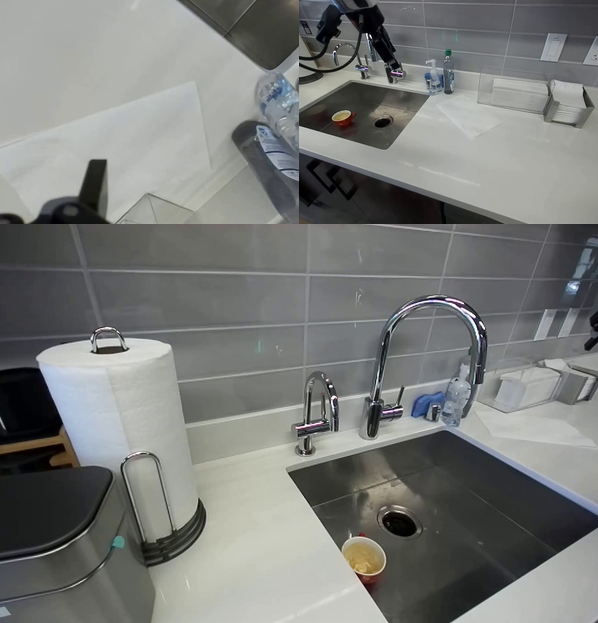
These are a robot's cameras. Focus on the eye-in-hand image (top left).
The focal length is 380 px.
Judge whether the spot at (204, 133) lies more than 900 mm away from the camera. no
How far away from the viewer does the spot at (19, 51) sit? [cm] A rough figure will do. 41 cm
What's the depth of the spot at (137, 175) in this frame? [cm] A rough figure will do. 57 cm
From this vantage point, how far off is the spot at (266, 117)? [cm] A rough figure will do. 53 cm
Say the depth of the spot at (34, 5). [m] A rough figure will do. 0.39 m
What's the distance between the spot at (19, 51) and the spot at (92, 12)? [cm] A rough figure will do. 9 cm
